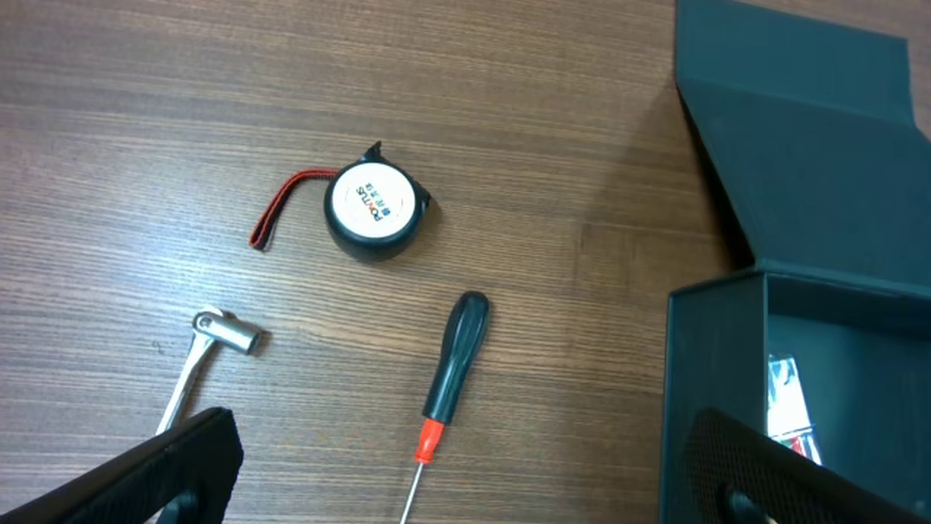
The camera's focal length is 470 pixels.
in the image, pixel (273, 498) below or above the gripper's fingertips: Below
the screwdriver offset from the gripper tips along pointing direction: 15.5 cm
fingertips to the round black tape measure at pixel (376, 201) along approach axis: 17.4 cm
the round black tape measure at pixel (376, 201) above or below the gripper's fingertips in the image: Above
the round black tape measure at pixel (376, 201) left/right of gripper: Left
